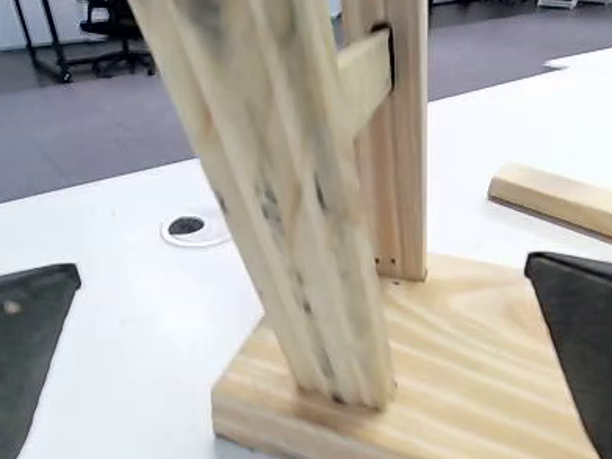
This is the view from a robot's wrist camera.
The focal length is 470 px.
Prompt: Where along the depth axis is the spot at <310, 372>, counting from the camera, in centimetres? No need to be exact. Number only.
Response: 19

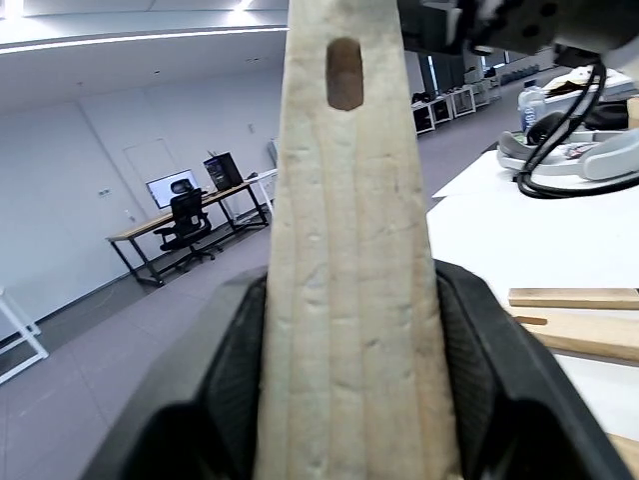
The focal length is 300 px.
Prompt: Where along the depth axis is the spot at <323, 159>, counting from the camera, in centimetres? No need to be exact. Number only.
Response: 8

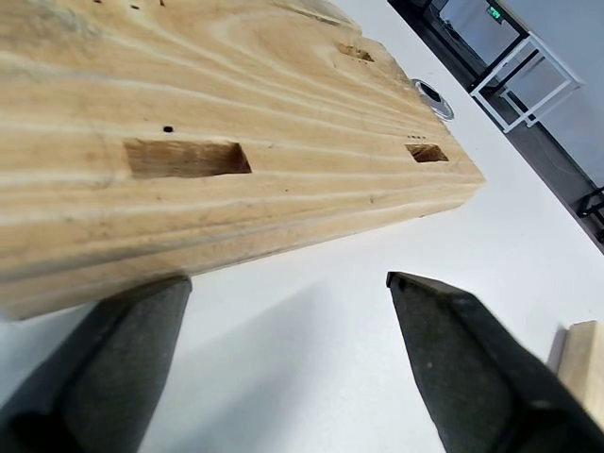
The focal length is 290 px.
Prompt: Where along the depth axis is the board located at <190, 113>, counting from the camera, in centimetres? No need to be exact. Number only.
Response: 9

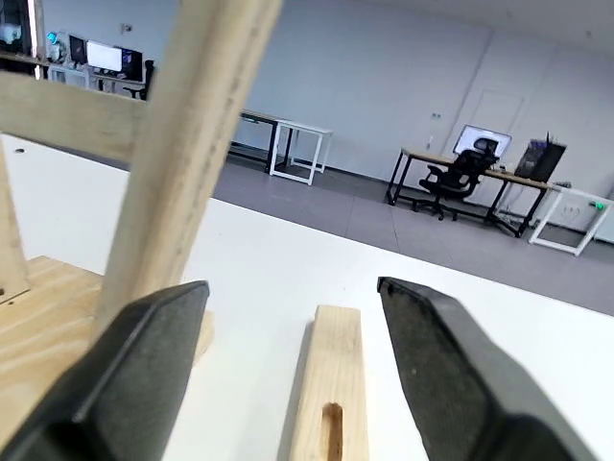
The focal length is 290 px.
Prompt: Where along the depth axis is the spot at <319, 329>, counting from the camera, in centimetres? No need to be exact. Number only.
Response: 21

